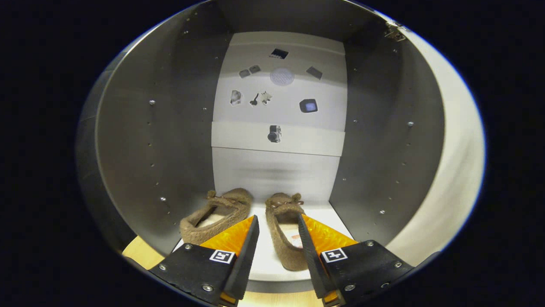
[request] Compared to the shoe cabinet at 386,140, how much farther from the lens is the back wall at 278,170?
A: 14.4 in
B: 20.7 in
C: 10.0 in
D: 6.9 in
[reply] D: 6.9 in
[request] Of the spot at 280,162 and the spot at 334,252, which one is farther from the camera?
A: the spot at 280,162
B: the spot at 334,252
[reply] A: the spot at 280,162
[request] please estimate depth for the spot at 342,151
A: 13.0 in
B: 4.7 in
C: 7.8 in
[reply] A: 13.0 in
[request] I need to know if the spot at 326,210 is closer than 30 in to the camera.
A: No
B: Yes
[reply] B: Yes
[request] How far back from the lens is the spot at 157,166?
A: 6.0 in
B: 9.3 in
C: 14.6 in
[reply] A: 6.0 in
